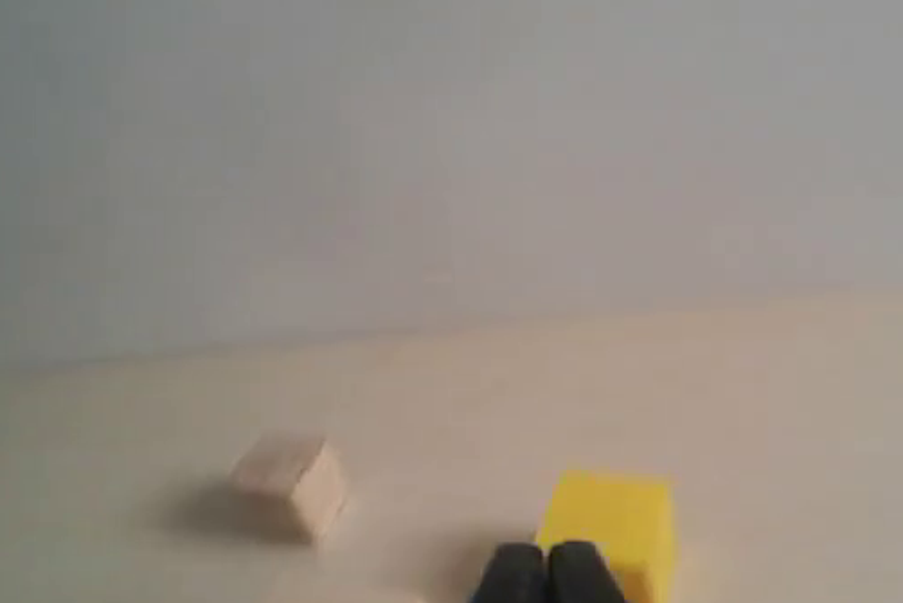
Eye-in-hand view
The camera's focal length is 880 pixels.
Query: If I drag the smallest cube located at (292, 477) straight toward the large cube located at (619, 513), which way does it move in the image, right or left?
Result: right
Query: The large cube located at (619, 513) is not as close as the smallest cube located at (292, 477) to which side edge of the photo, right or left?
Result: left
